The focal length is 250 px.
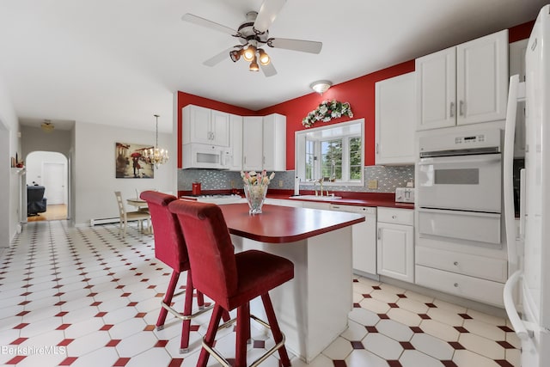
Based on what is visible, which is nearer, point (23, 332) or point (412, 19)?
point (23, 332)

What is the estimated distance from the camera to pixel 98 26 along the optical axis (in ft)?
7.92

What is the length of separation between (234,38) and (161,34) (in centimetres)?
74

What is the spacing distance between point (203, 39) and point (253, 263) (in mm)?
2425

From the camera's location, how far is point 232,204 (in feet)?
8.64

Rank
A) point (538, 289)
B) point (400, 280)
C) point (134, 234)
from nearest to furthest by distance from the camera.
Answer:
1. point (538, 289)
2. point (400, 280)
3. point (134, 234)

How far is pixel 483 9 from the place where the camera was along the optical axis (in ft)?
7.20

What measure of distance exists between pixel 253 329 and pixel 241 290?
3.28 ft

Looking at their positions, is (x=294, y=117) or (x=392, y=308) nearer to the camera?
(x=392, y=308)

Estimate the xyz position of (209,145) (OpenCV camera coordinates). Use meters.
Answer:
(-1.11, -0.64, 4.17)

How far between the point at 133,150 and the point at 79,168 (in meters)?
1.39

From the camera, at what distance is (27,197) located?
734 cm

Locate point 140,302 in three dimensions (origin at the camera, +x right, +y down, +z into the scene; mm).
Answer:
(-1315, 1160, 2422)

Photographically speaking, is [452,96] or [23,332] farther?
[452,96]

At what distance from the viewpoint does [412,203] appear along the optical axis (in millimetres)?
2887

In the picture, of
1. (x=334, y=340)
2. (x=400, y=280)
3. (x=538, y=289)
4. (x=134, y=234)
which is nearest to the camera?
(x=538, y=289)

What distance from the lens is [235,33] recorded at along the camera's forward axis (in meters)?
2.15

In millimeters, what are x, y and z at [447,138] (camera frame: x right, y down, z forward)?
(1620, -420, 2328)

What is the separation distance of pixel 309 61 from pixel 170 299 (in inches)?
118

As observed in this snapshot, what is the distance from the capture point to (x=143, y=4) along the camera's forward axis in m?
2.12

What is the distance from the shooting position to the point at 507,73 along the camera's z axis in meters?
2.11

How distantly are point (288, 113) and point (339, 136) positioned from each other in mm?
1092

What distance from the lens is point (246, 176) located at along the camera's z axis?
2.03 m
